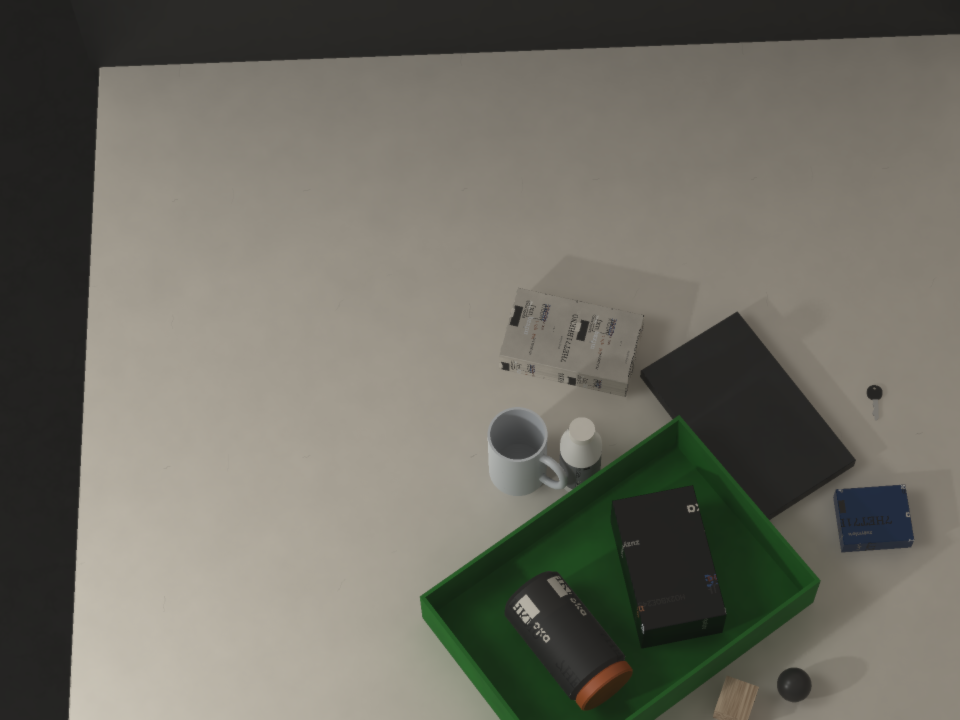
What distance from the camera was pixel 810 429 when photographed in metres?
2.726

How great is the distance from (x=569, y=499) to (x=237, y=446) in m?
0.420

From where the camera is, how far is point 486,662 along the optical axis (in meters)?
2.625

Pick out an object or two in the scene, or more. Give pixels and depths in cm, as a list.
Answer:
- mug (520, 453): 273.7 cm
- box (667, 567): 260.1 cm

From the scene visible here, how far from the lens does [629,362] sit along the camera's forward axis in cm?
274.6

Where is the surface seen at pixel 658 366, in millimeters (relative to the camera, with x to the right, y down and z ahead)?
(219, 8, 2766)

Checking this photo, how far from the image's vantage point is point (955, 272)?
283.7 cm

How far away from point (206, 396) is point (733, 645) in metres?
0.721

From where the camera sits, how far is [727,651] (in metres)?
2.560

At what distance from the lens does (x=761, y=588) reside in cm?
265.7

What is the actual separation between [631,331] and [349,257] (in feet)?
1.238

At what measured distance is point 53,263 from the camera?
3765 mm

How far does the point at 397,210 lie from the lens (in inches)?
113.81

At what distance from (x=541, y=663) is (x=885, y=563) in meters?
0.427

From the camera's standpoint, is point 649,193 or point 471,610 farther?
point 649,193

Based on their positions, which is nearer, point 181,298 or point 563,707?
point 563,707

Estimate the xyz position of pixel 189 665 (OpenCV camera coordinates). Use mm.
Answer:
(-339, 357, 2633)
